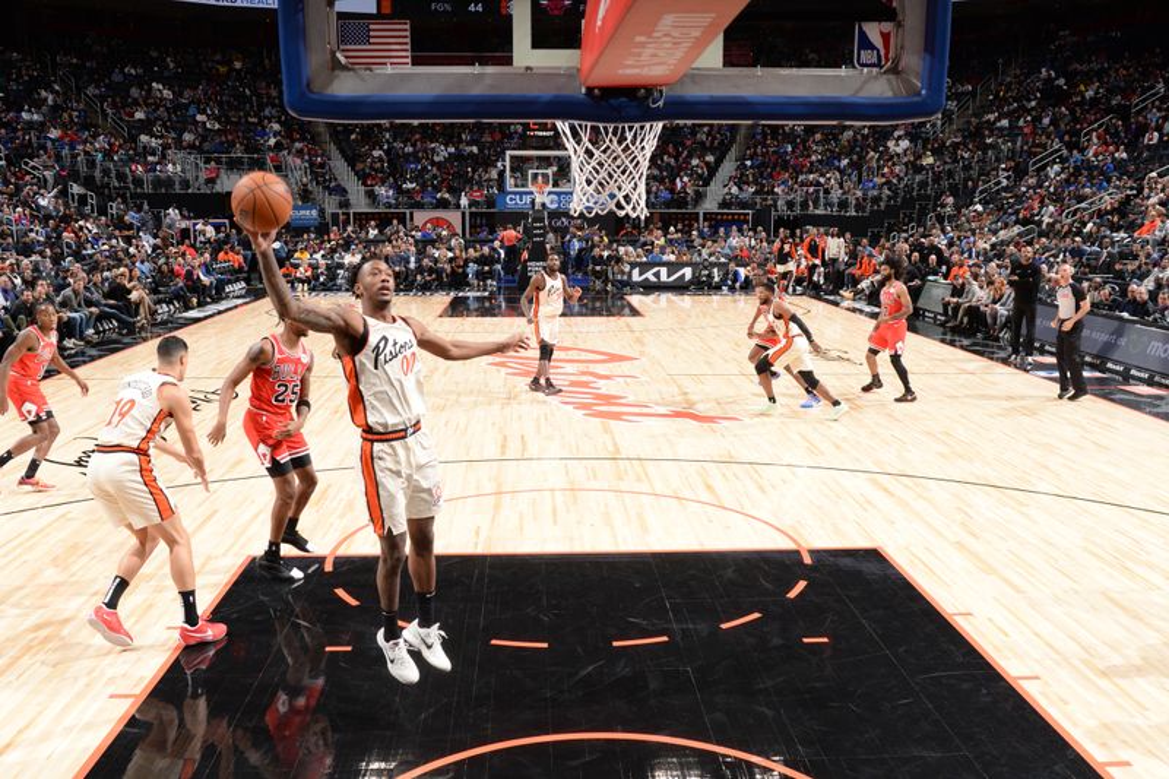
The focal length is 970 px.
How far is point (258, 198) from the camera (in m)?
3.867
